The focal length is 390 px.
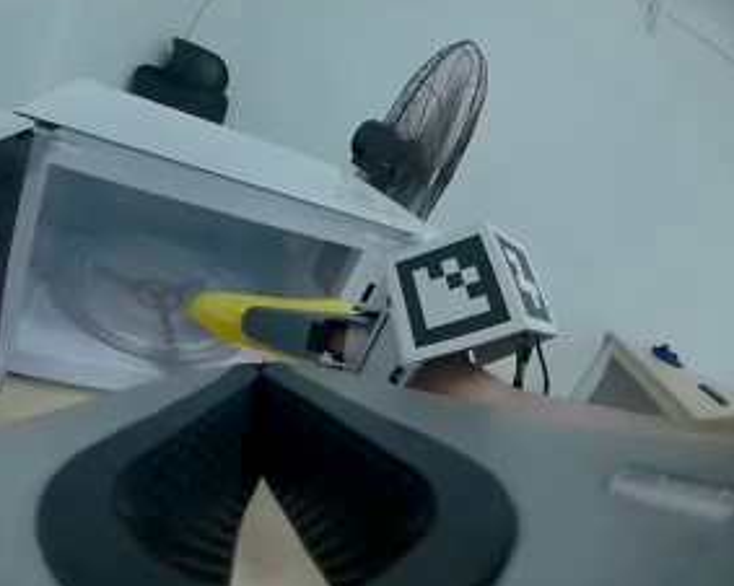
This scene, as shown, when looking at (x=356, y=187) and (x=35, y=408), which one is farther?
(x=356, y=187)

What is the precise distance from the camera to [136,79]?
41.04 inches

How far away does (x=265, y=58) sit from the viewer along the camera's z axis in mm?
1397

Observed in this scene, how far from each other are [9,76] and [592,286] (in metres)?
2.305

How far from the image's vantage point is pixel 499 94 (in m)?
1.445

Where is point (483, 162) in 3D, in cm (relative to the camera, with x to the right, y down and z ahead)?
(48.1, -49.6, 154.0)

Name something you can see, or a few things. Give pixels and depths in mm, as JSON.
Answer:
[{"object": "corn", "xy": [255, 317], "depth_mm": 284}, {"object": "fan", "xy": [424, 125], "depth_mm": 1123}]

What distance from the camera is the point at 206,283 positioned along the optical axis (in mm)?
508

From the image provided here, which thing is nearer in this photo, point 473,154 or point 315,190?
point 315,190

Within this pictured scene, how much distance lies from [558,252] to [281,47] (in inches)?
56.96

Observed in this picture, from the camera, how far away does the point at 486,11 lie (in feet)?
4.345

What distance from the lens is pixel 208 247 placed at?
1.829 feet

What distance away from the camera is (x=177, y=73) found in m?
1.160

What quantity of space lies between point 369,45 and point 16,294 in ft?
5.080

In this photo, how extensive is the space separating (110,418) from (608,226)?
192.4cm

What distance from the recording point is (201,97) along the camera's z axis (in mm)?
1298

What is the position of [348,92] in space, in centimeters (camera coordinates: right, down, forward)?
(-4.2, -79.5, 144.9)

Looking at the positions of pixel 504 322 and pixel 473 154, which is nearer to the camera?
pixel 504 322
